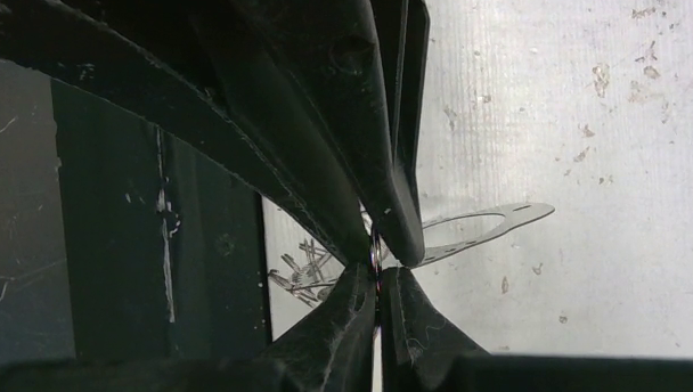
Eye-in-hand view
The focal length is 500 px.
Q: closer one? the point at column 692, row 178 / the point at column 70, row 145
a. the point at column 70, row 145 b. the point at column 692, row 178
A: b
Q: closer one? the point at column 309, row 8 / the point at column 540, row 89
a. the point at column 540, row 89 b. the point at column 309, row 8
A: b
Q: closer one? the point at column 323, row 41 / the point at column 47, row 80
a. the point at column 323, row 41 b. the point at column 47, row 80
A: a
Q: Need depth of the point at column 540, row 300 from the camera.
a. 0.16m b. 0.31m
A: b
